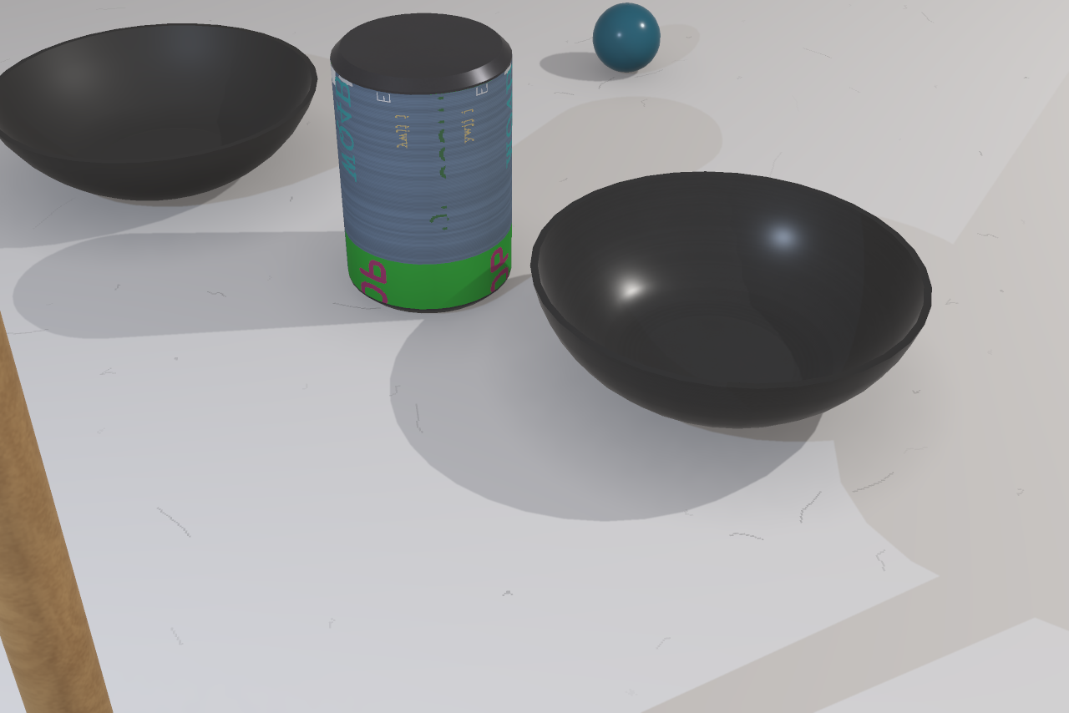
If I'm looking through this camera, how far away is pixel (2, 255)? -> 0.598 m
If I'm looking through this camera, how far away is the ball at (626, 37)? -> 0.742 m
If I'm looking through this camera, how far away is the bowl at (155, 108)? -> 0.703 m
If I'm looking through this camera, how far away is pixel (595, 300)? -> 0.547 m
